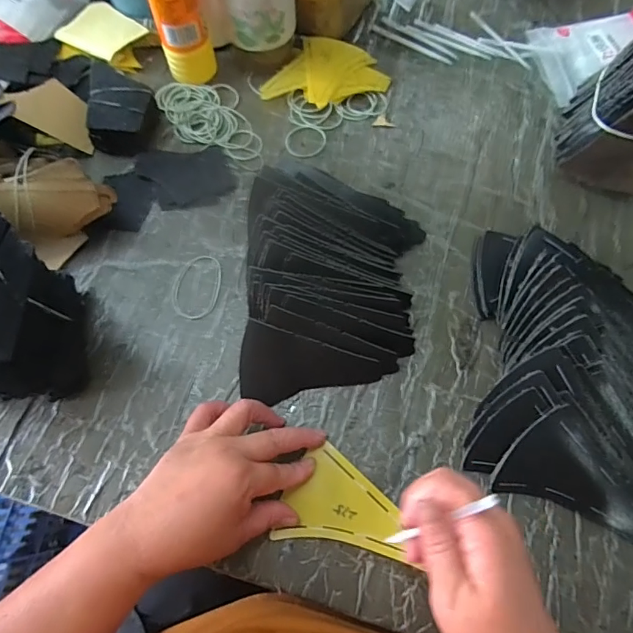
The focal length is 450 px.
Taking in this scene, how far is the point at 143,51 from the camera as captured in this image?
0.548 metres

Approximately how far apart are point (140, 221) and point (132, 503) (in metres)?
0.283

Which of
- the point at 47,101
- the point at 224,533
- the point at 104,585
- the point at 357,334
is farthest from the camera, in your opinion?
the point at 47,101

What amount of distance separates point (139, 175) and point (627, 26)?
58.0cm

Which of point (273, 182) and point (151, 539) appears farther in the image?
point (273, 182)

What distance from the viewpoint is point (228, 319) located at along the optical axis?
1.421 ft

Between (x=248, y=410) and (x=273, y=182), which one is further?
(x=273, y=182)

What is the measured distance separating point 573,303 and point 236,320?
11.65 inches

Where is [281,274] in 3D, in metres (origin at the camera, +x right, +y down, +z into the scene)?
(-0.030, -0.036, 0.388)

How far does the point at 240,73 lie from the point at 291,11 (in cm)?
10.0

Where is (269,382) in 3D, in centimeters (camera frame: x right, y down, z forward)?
(-4.1, 5.7, 39.2)

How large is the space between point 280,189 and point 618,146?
1.068ft

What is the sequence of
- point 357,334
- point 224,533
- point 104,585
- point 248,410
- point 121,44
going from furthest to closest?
point 121,44
point 357,334
point 248,410
point 224,533
point 104,585

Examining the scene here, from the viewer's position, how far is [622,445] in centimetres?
35.7

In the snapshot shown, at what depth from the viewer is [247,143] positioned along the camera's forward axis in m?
0.502

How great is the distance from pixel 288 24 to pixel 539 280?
0.377 meters

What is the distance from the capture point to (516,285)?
0.407m

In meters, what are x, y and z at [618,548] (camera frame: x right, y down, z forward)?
(0.237, 0.182, 0.354)

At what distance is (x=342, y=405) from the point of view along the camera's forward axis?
1.297 ft

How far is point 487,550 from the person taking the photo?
0.818 feet

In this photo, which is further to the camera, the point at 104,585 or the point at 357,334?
the point at 357,334

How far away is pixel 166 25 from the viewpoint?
1.505 ft

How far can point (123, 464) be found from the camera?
37.7 centimetres
